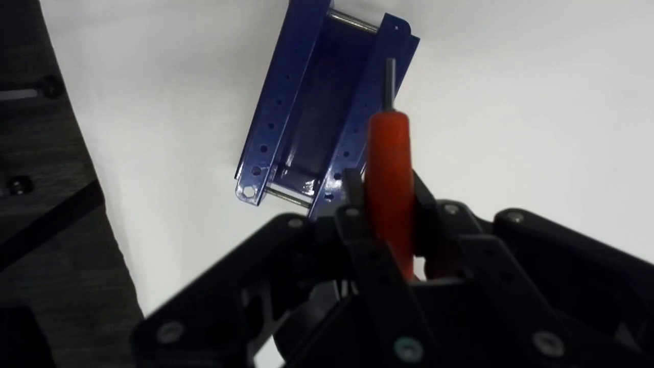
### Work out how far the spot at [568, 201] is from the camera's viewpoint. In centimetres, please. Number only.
36.8

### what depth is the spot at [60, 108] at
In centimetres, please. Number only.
123.6

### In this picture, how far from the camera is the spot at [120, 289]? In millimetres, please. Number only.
1475

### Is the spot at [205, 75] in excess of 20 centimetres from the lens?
Yep

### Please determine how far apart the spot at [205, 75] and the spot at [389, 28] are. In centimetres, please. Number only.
18.3

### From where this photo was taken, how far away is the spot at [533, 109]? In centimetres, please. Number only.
34.6

